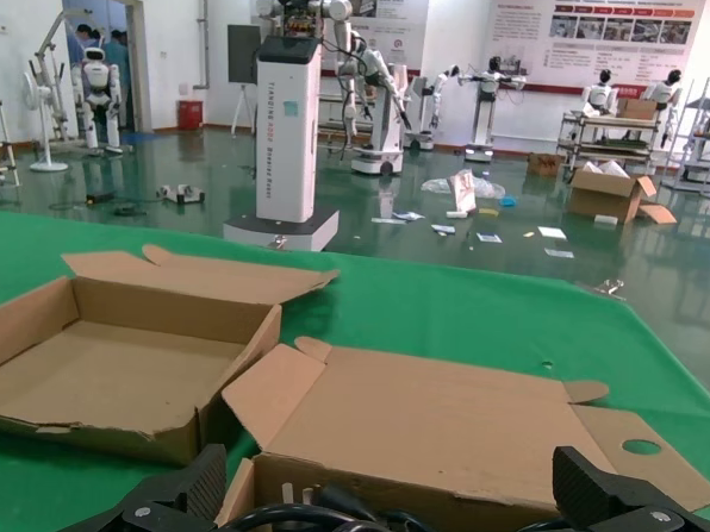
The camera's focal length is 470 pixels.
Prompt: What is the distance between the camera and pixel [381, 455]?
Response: It's 304 millimeters away.

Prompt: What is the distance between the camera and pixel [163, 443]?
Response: It's 315 millimeters away.

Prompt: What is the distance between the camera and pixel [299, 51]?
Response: It's 2417 millimeters away.

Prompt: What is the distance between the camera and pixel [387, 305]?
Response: It's 615 millimeters away.

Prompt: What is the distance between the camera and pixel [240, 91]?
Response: It's 6918 millimeters away.

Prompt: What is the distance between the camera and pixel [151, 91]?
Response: It's 6284 millimeters away.

